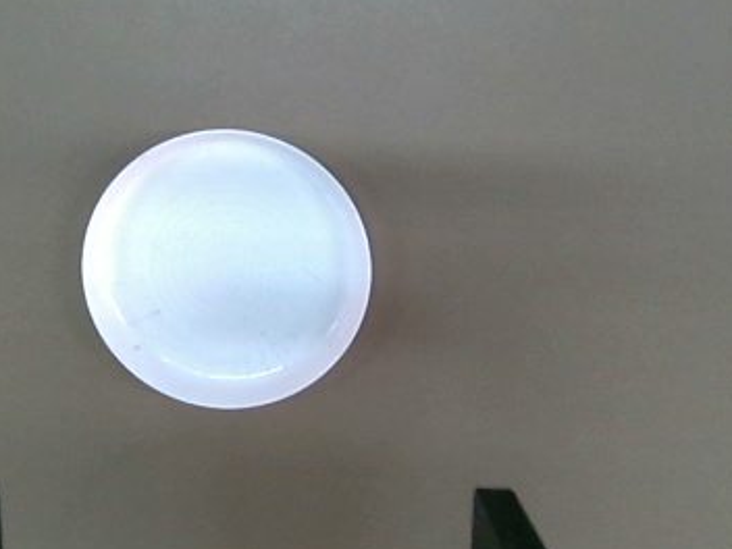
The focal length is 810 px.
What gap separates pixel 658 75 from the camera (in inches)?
20.26

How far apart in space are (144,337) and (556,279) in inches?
10.87

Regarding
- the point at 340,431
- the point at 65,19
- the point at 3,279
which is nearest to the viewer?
the point at 65,19

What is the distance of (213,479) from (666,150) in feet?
1.232

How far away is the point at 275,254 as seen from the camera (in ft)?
1.725

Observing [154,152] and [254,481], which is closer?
[154,152]

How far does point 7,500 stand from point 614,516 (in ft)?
1.408

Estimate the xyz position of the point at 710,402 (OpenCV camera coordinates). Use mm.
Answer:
(234, 86, 577)

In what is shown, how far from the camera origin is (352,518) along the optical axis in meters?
0.582

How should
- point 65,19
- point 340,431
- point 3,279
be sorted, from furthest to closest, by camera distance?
point 340,431
point 3,279
point 65,19

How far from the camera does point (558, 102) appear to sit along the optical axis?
51.5 cm

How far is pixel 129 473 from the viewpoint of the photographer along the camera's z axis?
0.562m

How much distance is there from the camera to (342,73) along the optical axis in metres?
0.500

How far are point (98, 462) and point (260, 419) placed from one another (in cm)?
11.9

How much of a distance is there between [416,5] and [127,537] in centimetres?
41.6

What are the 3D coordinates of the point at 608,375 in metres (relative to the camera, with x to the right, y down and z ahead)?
(0.163, 0.067, 0.566)

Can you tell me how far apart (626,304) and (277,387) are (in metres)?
0.239

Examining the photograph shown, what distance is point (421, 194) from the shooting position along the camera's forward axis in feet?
1.721

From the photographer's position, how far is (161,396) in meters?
0.548

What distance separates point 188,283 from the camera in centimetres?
52.6

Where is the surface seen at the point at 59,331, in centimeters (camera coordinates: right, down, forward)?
(-20.7, 3.9, 53.1)

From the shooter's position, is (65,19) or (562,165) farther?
(562,165)

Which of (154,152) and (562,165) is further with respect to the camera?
(562,165)
